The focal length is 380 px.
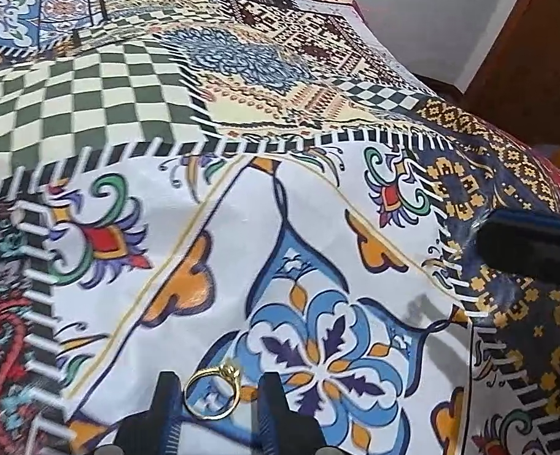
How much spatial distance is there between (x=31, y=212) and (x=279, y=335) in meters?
0.110

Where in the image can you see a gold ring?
(215, 395)

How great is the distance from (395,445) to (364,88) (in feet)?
1.061

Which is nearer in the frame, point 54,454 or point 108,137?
point 54,454

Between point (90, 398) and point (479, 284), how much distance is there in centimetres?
19.8

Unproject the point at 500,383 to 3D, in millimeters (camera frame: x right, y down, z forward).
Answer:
(116, 72, 157)

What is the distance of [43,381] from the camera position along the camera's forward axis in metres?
0.096

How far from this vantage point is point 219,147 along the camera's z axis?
0.162 meters

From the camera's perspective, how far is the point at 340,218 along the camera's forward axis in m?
0.166

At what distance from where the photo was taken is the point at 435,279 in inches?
7.28

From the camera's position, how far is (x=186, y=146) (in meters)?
0.155

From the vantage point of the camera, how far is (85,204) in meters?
0.133

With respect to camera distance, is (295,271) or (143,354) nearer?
(143,354)

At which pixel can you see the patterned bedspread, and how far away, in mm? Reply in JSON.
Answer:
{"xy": [159, 153], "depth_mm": 148}

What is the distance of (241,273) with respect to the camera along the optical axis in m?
0.140

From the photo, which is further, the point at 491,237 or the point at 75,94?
the point at 75,94

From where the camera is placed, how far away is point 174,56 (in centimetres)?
20.6

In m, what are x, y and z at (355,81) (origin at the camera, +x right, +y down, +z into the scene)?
(0.081, -0.153, 0.370)

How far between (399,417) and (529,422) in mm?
77
